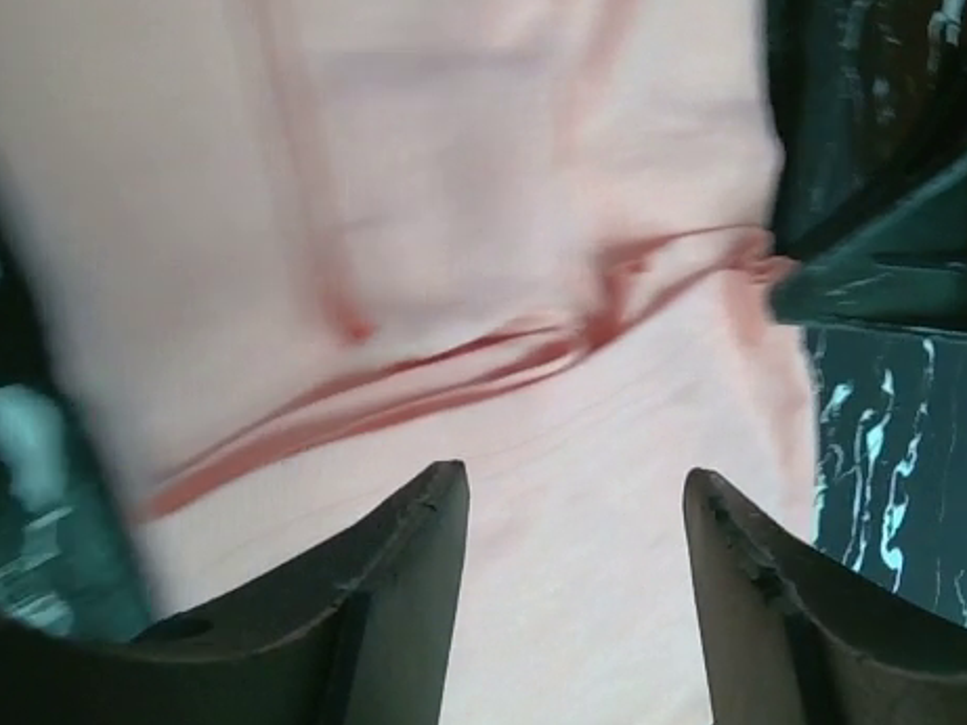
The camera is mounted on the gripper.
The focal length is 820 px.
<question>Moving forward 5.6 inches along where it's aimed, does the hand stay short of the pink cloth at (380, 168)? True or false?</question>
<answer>False.</answer>
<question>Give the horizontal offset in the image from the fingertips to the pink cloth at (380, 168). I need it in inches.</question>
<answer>The off-center distance of the pink cloth at (380, 168) from the gripper centerline is 1.8 inches to the left.</answer>
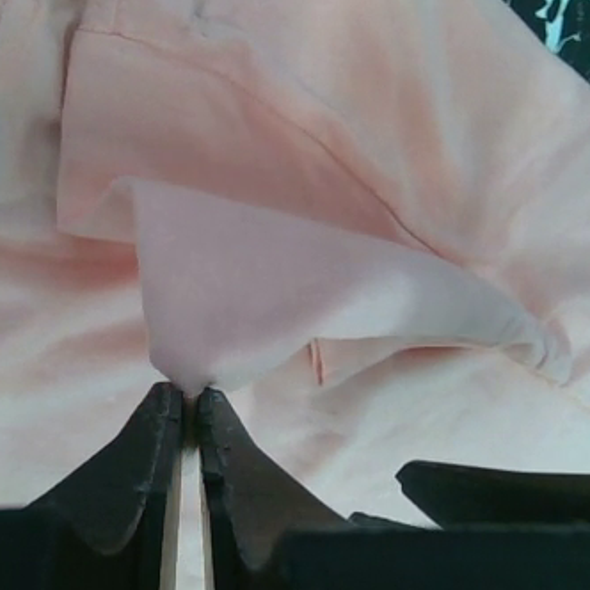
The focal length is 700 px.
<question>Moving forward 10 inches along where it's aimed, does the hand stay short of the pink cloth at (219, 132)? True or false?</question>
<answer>False.</answer>
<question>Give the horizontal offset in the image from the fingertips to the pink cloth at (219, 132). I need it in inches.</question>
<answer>The off-center distance of the pink cloth at (219, 132) from the gripper centerline is 0.3 inches to the right.</answer>
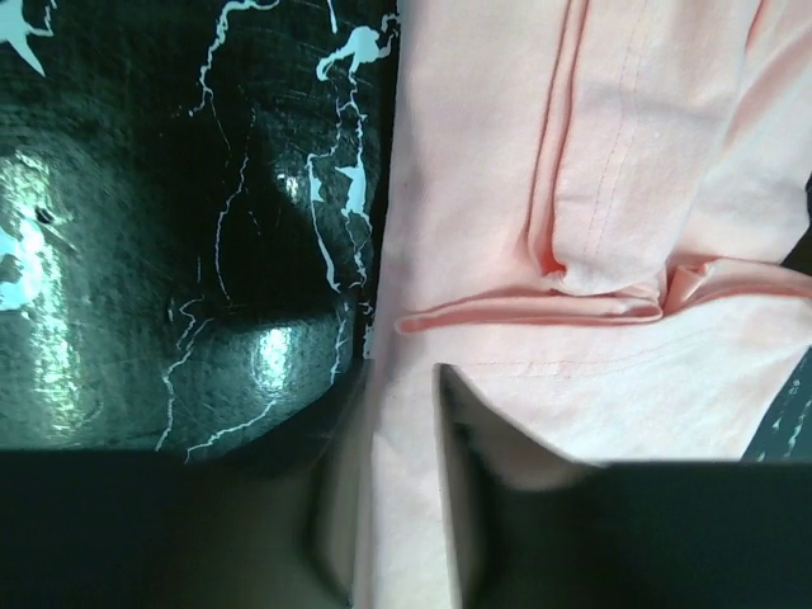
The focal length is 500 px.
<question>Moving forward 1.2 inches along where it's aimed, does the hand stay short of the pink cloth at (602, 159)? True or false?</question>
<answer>True.</answer>
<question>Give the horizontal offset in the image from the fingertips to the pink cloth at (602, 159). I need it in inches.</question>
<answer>The off-center distance of the pink cloth at (602, 159) from the gripper centerline is 2.6 inches to the right.</answer>
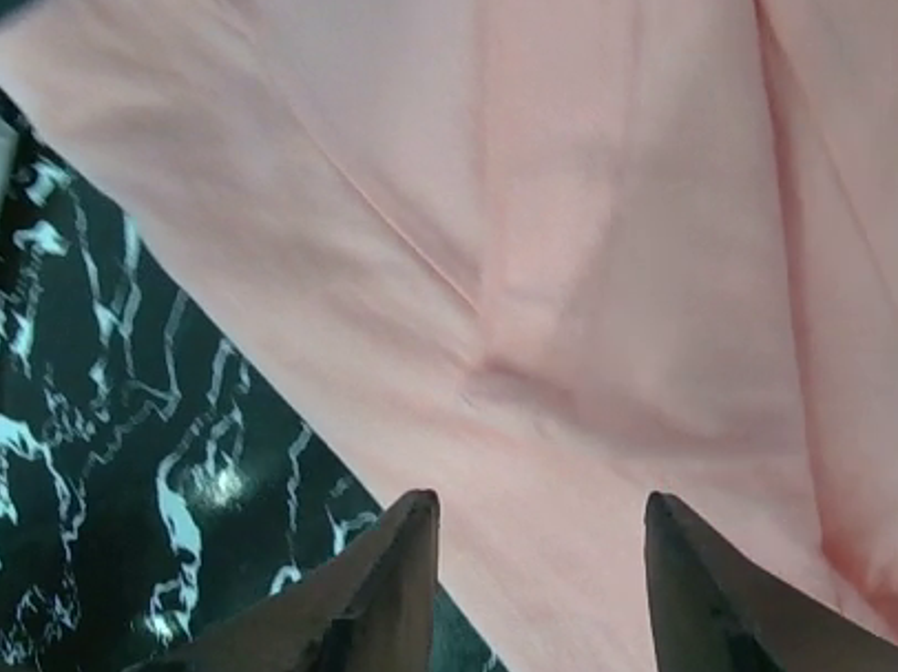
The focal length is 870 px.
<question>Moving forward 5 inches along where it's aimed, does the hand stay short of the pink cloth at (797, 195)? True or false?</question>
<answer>False.</answer>
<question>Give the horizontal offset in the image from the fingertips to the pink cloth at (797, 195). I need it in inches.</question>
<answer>The off-center distance of the pink cloth at (797, 195) from the gripper centerline is 2.1 inches to the right.</answer>
